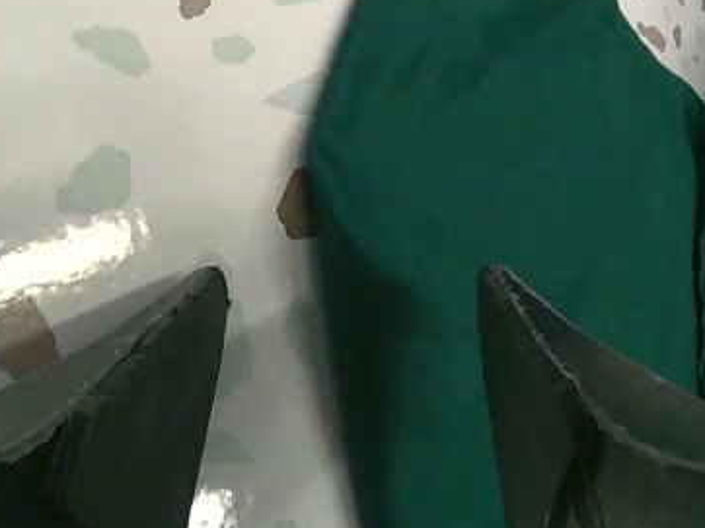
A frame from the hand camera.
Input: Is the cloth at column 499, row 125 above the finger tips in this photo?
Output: Yes.
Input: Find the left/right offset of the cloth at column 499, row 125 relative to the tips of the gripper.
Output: Probably 4.2 cm to the right.
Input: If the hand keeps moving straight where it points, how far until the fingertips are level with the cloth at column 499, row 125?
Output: Close to 8.1 cm.
